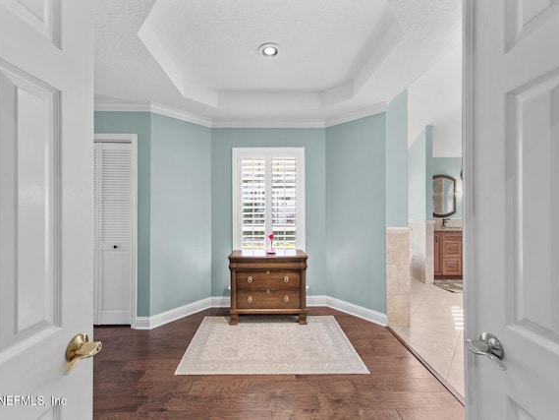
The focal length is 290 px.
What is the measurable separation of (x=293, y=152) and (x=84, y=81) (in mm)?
3388

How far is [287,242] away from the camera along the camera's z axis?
405cm

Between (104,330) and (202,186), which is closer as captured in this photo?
(104,330)

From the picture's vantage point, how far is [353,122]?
382 cm

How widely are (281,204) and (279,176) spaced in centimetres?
38

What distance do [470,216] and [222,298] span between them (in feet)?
11.8

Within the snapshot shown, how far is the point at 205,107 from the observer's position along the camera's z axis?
11.8ft

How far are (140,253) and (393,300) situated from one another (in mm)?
3003

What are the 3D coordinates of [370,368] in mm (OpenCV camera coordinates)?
(774, 1347, 2520)

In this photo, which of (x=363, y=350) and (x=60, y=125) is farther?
(x=363, y=350)

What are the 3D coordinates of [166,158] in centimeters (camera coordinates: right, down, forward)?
(-139, -63, 355)

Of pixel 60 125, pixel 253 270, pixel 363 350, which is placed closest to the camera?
pixel 60 125

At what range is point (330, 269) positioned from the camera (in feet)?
13.4

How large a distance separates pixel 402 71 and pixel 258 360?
9.61 ft

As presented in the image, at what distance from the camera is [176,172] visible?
3658 mm

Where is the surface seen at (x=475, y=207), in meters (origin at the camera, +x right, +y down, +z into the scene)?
(0.60, -0.01, 0.92)

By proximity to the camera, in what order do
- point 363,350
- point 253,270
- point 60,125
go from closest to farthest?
point 60,125 → point 363,350 → point 253,270

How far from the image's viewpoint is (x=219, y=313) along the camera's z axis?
12.4ft

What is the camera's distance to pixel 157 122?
3.47 m

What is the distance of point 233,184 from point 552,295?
366cm

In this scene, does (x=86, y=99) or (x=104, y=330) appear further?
(x=104, y=330)

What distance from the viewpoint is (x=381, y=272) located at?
3508 mm

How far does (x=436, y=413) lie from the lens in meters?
1.98
